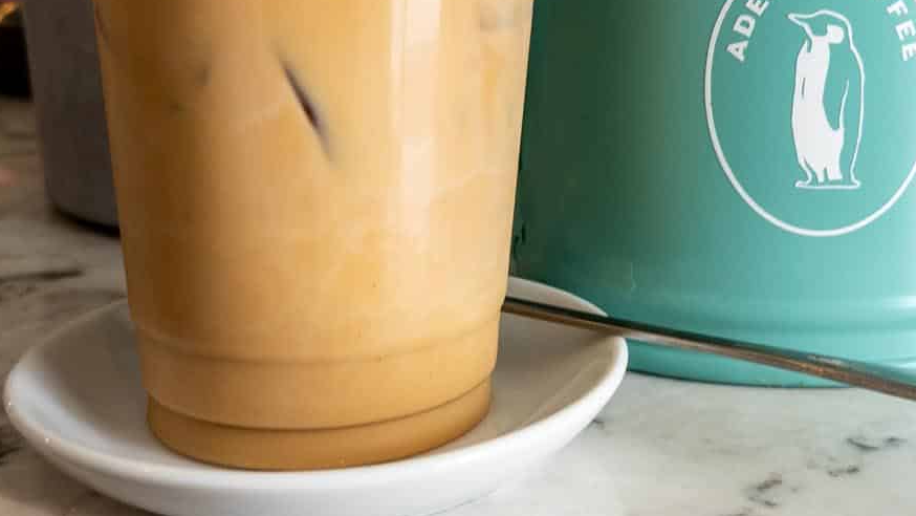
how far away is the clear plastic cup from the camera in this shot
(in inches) It's about 12.7 in away.
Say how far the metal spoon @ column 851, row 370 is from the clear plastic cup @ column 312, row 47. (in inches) The distance is about 4.7 in.
